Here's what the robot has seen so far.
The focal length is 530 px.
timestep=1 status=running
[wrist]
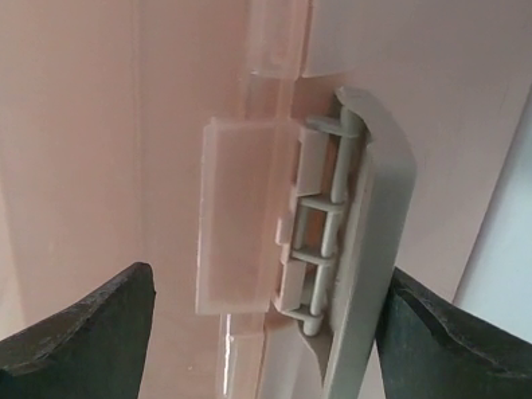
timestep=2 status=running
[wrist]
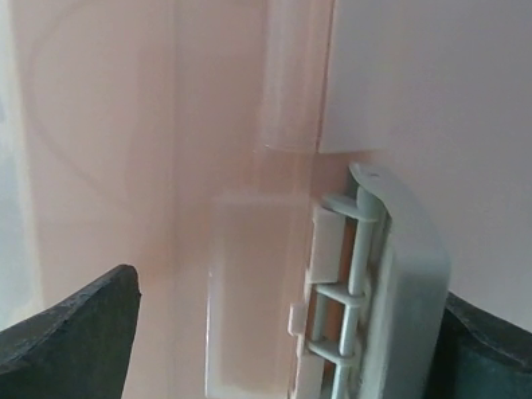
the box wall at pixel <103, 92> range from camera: 14.1 centimetres
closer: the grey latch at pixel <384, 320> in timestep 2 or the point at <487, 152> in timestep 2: The grey latch at pixel <384, 320> in timestep 2
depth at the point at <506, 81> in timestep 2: 14.1 centimetres
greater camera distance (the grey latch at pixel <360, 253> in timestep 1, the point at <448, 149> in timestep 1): The point at <448, 149> in timestep 1
